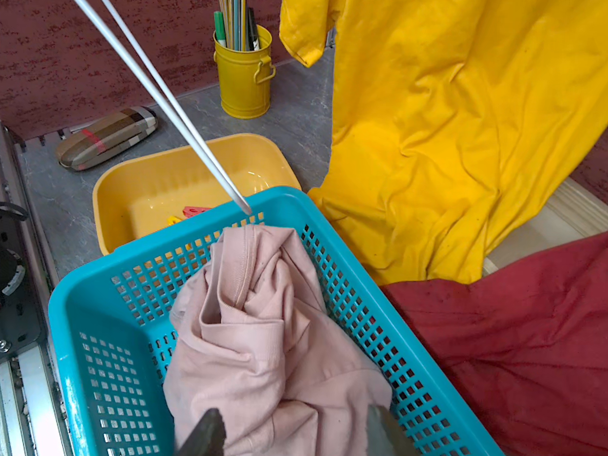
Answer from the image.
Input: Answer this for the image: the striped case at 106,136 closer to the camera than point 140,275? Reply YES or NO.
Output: NO
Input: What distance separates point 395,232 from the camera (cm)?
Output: 43.0 cm
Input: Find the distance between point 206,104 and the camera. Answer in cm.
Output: 61.8 cm
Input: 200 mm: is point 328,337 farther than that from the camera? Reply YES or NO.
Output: YES
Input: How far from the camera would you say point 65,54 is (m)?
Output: 0.539 m
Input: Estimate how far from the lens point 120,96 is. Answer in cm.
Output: 63.5 cm
